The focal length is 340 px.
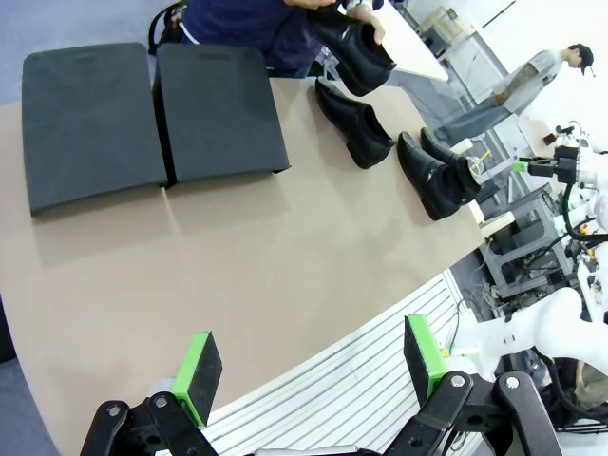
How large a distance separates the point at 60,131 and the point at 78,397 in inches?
14.61

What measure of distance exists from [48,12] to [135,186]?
2216 mm

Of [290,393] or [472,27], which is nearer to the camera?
[290,393]

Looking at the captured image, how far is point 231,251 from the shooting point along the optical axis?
56.4 centimetres

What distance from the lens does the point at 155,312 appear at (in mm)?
463

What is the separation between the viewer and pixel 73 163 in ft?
1.303

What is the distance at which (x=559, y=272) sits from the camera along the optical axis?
2.268 m

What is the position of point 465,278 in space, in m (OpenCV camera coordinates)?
(1.234, 0.350, 2.465)

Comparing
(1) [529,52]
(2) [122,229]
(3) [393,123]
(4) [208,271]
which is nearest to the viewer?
(2) [122,229]

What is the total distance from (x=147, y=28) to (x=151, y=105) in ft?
6.361

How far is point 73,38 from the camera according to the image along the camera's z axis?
1.498 m

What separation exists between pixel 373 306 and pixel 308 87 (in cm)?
55.3

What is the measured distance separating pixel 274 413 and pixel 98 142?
0.584 metres

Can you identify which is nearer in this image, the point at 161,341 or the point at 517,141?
the point at 161,341

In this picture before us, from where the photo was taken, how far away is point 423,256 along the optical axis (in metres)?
0.820

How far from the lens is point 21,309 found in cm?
35.3

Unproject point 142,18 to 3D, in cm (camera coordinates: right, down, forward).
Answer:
(-110.3, -144.9, 181.3)

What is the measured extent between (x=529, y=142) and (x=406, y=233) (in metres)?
2.136

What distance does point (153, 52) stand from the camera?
1.761 meters

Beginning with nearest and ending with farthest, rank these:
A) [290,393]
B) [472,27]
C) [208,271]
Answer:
[208,271] → [290,393] → [472,27]

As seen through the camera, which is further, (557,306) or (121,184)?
(557,306)

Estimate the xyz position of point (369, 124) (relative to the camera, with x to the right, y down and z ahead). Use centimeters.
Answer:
(14.7, -25.2, 76.3)

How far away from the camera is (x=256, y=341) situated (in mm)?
528
